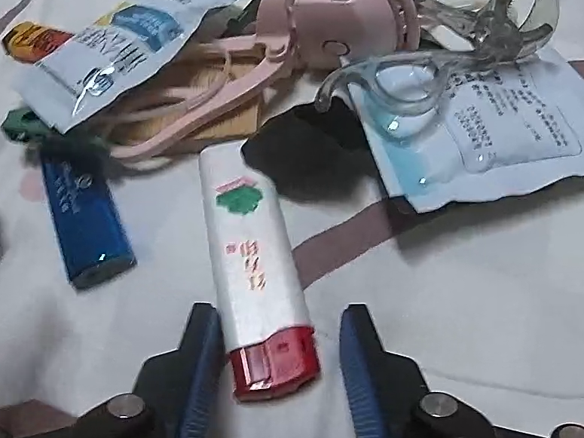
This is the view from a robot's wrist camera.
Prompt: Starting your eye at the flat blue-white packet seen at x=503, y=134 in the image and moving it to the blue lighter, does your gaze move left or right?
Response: Left.

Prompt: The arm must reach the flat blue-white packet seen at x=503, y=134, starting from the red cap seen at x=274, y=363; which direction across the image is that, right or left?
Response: Right.

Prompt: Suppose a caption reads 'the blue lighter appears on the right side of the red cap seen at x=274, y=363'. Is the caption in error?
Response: Yes.

